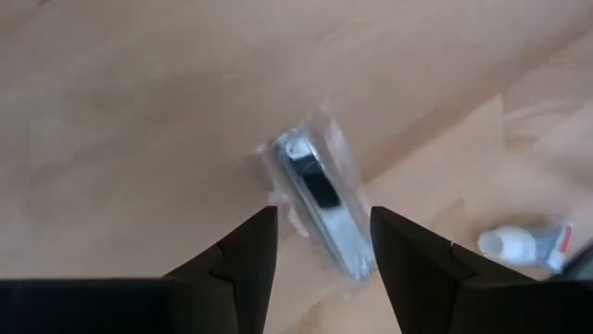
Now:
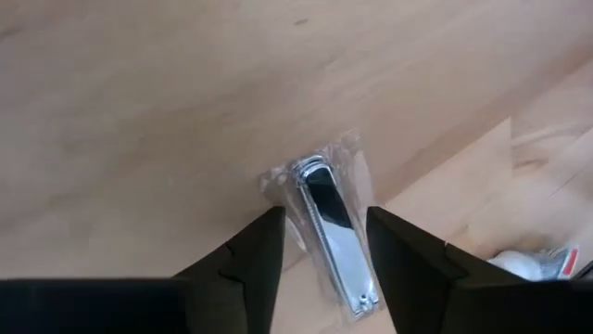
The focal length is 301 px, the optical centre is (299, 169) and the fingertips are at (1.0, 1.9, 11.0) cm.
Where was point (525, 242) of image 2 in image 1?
[522, 218]
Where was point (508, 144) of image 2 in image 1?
[500, 119]
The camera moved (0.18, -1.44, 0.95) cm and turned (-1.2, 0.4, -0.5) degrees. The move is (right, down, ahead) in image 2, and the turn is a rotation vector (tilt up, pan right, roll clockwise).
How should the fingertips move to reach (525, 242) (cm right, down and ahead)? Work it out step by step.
Match in image 1: (522, 218)
Lens distortion: small
Without the rotation = (522, 218) rotated by (1.2, -0.4, 0.5) degrees = (518, 213)
Disparity in y = 213 - 242 = -29 px
Pixels from centre = 213 - 169 = 44 px
Depth = (focal length · move down - pixels from centre · move ahead) / disparity = (301 · (-1.44) - 44 · 0.95) / (-29) = (-433.44 - 41.8) / (-29) = -475.24 / (-29) = 16.4 cm
Right of the camera ≈ 12.5 cm
Down from the camera ≈ 4.0 cm
From the fingertips = (right, down, depth) - fingertips = (12.5, 4.0, 16.4) - (1.0, 1.9, 11.0) = (11.5, 2.1, 5.4) cm
Between the fingers? no
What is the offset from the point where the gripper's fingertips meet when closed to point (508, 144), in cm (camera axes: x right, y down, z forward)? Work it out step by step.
Match in image 1: (500, 119)
Lens distortion: small
Without the rotation = (500, 119) rotated by (1.2, -0.4, 0.5) degrees = (498, 114)
Disparity in y = 114 - 144 = -30 px
Pixels from centre = 114 - 169 = -55 px
Depth = (focal length · move down - pixels from centre · move ahead) / disparity = (301 · (-1.44) - (-55) · 0.95) / (-30) = (-433.44 - (-52.25)) / (-30) = -381.19 / (-30) = 12.7 cm
Right of the camera = (x - centre x) · depth / focal length = (508 - 299) · 12.7 / 301 = 8.8 cm
Down from the camera = (y - centre y) · depth / focal length = (144 - 169) · 12.7 / 301 = -1.1 cm
From the fingertips = (right, down, depth) - fingertips = (8.8, -1.1, 12.7) - (1.0, 1.9, 11.0) = (7.8, -3.0, 1.7) cm
Between the fingers? no
